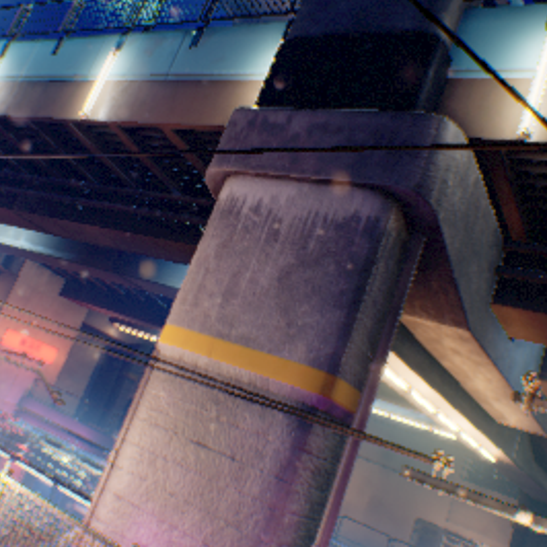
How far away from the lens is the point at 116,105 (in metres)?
15.0

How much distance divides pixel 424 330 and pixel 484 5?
21.7 meters

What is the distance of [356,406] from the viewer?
9.88 metres

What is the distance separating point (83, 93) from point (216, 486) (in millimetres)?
10672

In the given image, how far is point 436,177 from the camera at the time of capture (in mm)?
9769

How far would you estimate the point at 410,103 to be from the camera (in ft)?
33.9

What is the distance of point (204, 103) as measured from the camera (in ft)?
44.6

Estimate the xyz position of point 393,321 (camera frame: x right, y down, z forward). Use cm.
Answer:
(174, 68, 994)

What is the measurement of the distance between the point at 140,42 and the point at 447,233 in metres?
9.33

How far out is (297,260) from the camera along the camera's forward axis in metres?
10.1

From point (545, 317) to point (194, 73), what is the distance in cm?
863

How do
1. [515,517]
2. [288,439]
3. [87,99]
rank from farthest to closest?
1. [87,99]
2. [288,439]
3. [515,517]

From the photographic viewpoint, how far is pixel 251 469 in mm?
9153

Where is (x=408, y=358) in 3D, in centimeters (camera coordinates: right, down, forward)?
(269, 168, 1377)

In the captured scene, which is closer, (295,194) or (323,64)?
(295,194)

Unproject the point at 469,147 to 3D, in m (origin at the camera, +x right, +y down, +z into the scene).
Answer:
(1.41, -0.94, 4.83)

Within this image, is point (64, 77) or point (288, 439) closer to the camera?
point (288, 439)

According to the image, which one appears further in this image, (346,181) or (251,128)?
(251,128)

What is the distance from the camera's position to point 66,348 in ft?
147

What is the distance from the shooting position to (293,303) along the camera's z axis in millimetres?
9799

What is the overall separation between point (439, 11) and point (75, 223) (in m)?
12.8

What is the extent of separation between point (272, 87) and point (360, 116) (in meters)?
2.10

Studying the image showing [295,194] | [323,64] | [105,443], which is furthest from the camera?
[105,443]
